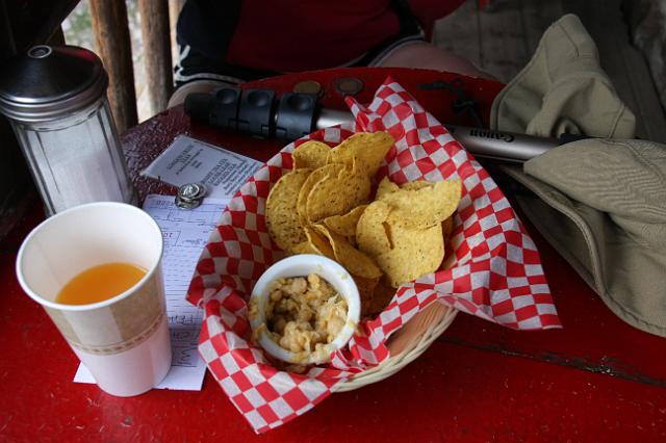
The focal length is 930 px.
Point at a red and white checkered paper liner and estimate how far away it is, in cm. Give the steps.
Position in the image: (465, 284)
Edge pixels: (200, 343), (506, 200)
Span in pixels = sqrt((506 - 200)^2 + (343 - 200)^2) = 338 px
Actual span ≈ 24.6 cm
Distance = focal length * actual span / span in pixels = 930 * 24.6 / 338 = 67.7 cm
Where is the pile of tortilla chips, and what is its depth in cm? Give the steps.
Position in the image: (358, 217)
Edge pixels: (279, 180), (443, 253)
Span in pixels = sqrt((443 - 279)^2 + (253 - 180)^2) = 180 px
Actual span ≈ 13.7 cm
Distance = focal length * actual span / span in pixels = 930 * 13.7 / 180 = 70.8 cm
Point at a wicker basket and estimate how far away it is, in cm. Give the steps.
Position in the image: (406, 344)
Edge pixels: (335, 391), (453, 308)
Span in pixels = sqrt((453 - 335)^2 + (391 - 308)^2) = 144 px
Actual span ≈ 9.9 cm
Distance = focal length * actual span / span in pixels = 930 * 9.9 / 144 = 63.9 cm
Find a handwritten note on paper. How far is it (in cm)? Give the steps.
Position in the image: (178, 283)
Edge pixels: (172, 387), (186, 210)
Span in pixels = sqrt((186 - 172)^2 + (387 - 210)^2) = 178 px
Actual span ≈ 14.3 cm
Distance = focal length * actual span / span in pixels = 930 * 14.3 / 178 = 74.7 cm
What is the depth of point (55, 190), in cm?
73.2
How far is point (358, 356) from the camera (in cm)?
62.6
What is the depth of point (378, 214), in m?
0.700
